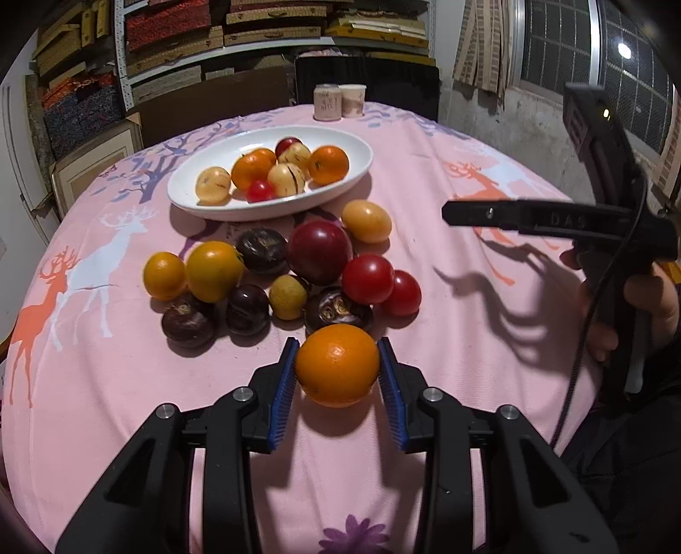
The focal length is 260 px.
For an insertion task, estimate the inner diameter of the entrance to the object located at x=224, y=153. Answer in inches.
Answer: around 9.8 in
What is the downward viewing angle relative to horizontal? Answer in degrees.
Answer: around 47 deg
